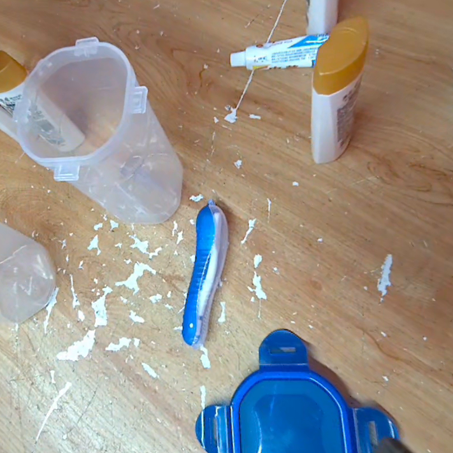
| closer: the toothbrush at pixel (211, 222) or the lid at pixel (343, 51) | lid |
